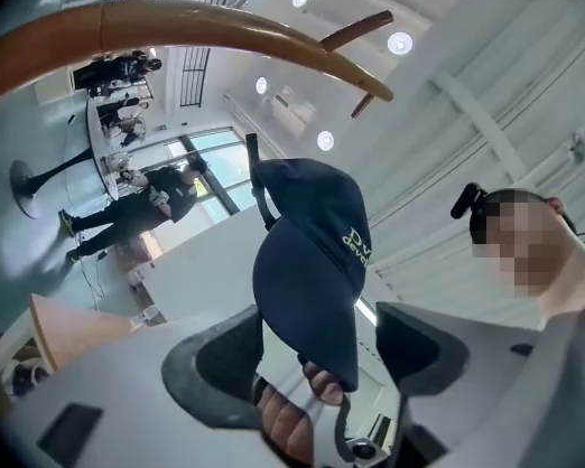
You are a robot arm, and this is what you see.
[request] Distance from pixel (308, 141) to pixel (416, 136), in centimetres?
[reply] 416.7cm
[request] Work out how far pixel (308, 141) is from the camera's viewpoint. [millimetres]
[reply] 4719mm
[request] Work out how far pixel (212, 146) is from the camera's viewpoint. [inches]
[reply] 195.9in
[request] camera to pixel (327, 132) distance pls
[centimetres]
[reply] 408.5cm
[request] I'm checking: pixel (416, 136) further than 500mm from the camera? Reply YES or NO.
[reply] YES
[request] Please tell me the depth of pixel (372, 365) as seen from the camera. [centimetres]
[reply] 343.7cm
